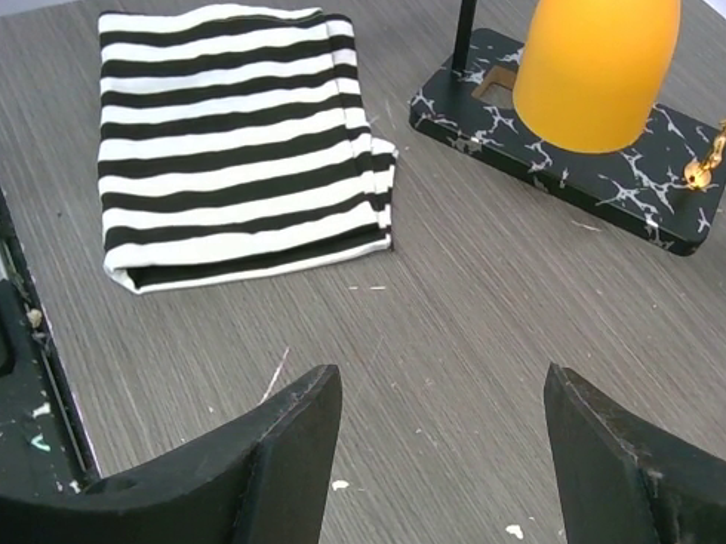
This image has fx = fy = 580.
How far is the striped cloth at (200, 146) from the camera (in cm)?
42.8
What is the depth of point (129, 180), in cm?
41.8
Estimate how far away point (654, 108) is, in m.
0.512
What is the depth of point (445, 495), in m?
0.346
